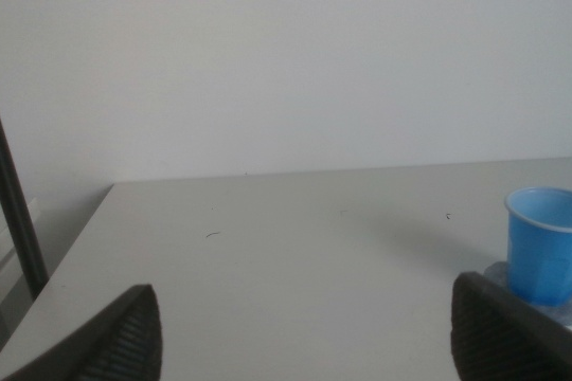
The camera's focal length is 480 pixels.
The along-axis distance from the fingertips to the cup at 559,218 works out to 25.0 centimeters.
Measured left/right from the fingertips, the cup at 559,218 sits 21.0 centimeters right.
